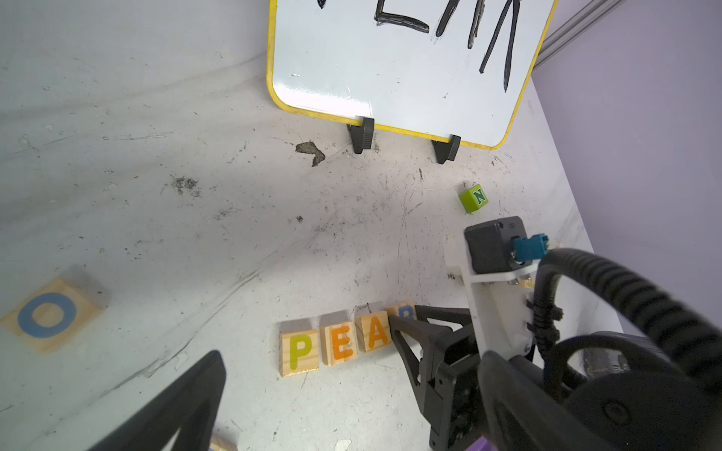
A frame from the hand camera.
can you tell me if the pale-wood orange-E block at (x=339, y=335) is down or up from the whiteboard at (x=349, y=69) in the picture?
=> Down.
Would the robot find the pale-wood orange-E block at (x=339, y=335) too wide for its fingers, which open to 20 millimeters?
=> Yes.
